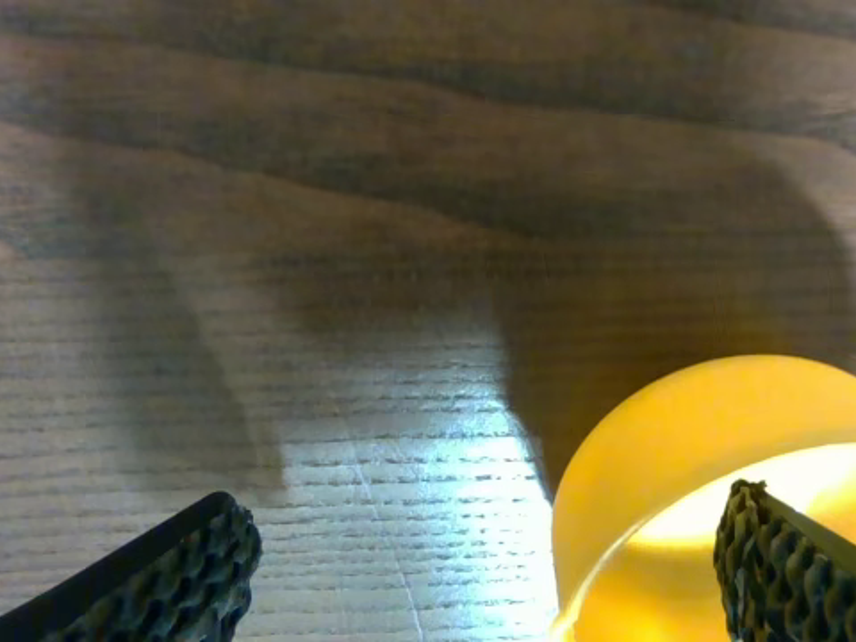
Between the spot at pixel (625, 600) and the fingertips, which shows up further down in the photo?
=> the spot at pixel (625, 600)
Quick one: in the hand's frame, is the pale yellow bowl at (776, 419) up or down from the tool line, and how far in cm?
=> up by 2.5
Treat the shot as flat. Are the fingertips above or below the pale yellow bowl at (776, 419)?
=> below
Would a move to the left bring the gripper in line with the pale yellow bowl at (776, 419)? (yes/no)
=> no
